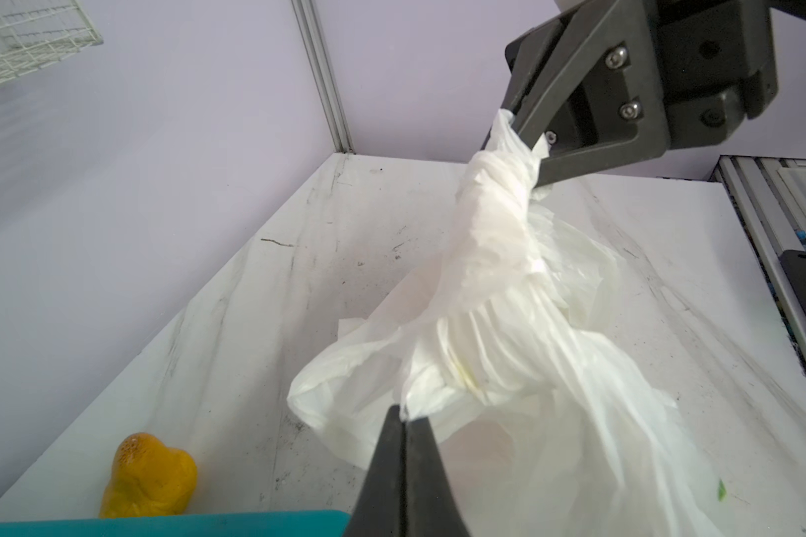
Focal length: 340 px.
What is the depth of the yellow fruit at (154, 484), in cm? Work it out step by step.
Physical size ≈ 6.5 cm
Endpoints: (111, 471), (191, 495)
Size in pixels = √((191 - 111)² + (495 - 471)²) = 84 px
Distance = focal length × physical size / size in pixels = 340 × 6.5 / 84 = 26.3 cm
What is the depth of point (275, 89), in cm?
61.0
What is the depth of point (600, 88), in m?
0.139
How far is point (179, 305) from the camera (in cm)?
49.9
